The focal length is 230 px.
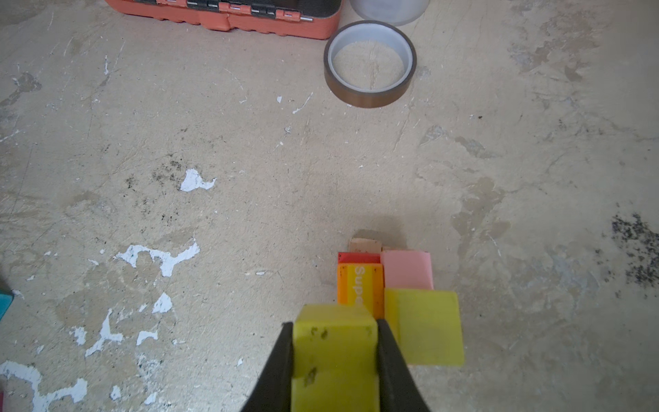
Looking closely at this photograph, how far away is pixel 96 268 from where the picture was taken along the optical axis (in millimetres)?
191

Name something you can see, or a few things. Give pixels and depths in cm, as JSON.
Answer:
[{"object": "yellow block", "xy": [427, 328], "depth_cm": 10.9}, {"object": "tan plank", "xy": [366, 245], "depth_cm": 17.9}, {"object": "pink block", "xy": [406, 269], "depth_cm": 14.5}, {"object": "brown tape roll", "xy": [371, 64], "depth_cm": 24.6}, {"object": "yellow-green cube", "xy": [335, 359], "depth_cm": 7.7}, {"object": "orange block", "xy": [359, 285], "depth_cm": 14.3}]

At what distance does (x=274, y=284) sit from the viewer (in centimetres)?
18.5

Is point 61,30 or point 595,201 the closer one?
point 595,201

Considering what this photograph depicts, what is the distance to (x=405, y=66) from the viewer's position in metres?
0.241

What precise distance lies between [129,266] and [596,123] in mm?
441

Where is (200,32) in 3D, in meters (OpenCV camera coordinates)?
(-0.145, -0.183, 0.262)

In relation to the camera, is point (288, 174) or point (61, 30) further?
point (61, 30)

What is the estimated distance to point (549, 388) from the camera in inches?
6.45

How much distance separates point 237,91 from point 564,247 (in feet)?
1.066

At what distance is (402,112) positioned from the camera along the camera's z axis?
22.9 centimetres

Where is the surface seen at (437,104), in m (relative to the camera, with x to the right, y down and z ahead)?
(0.108, -0.094, 0.232)

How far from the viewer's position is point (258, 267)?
0.189 meters

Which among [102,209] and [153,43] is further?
[153,43]

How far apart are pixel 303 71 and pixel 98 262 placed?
0.246 meters

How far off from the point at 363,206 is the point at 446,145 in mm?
98

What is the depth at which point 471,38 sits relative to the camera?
256 mm

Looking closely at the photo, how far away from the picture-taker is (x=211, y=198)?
0.677 ft
